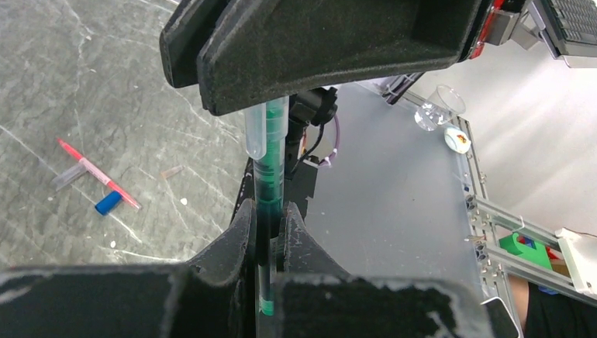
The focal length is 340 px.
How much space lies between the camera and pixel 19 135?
421 mm

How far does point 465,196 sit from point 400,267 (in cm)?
30.7

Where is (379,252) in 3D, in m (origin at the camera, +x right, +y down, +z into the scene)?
(0.139, 0.144, 0.581)

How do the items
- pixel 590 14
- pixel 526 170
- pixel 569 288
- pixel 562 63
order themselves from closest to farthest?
pixel 590 14 < pixel 569 288 < pixel 562 63 < pixel 526 170

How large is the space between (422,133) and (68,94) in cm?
74.1

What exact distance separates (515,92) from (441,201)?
0.57 meters

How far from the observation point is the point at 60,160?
1.401 feet

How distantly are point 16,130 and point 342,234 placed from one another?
491mm

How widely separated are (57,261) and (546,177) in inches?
66.01

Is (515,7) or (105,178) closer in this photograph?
(515,7)

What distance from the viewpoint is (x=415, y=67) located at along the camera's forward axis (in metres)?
0.10

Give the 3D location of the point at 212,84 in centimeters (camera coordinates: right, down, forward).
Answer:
(-1.7, -1.7, 6.6)

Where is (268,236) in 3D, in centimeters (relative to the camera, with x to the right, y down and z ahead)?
(-0.9, 2.0, 10.0)

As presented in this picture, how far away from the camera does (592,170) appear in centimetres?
137.0

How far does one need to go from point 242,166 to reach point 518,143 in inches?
44.69

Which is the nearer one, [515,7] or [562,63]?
[515,7]

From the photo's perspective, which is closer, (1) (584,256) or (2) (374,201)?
(2) (374,201)

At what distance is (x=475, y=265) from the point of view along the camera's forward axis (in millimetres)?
677

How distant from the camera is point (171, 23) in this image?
2.92 inches

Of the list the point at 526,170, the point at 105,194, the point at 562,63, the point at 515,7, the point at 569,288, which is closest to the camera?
the point at 515,7

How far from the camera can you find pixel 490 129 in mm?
1181

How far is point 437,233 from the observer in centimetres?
67.6

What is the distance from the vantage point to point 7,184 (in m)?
0.39
